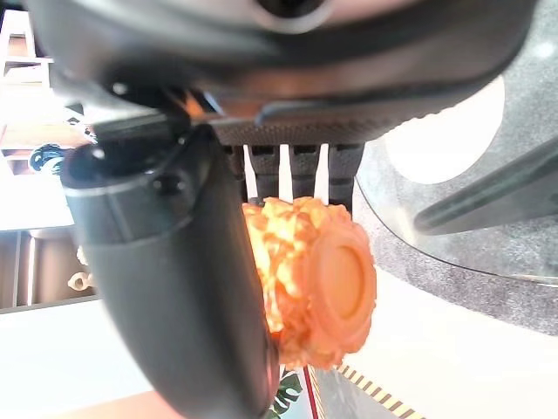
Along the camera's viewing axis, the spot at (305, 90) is 5.5 centimeters out.
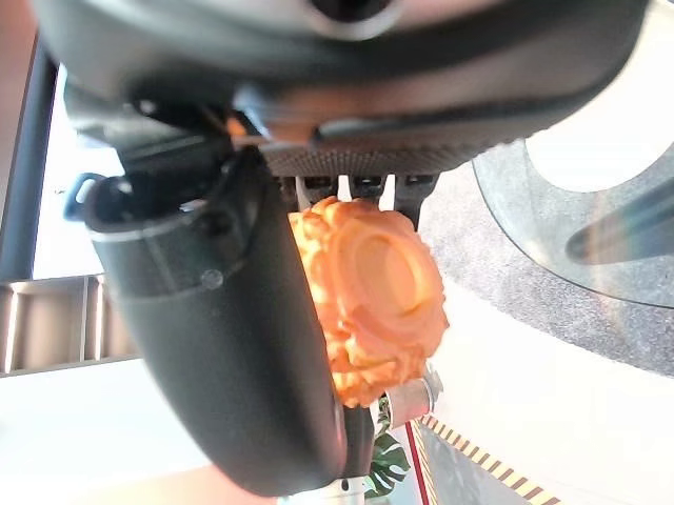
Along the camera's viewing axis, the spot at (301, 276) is 7.4 centimeters out.
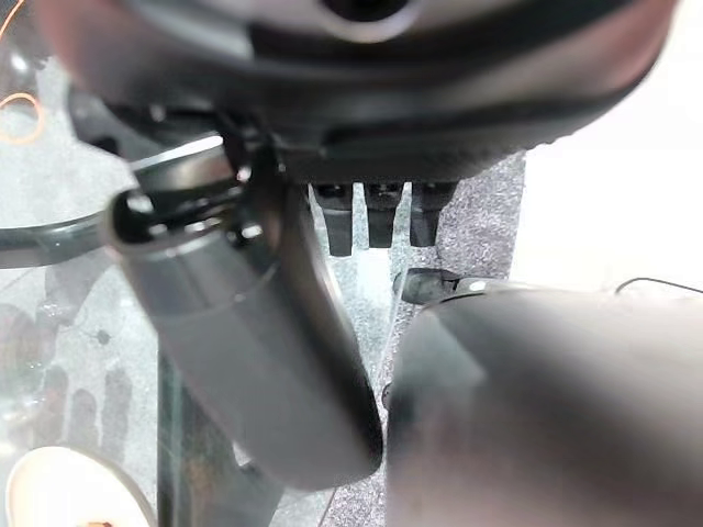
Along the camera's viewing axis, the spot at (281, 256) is 6.0 centimeters out.
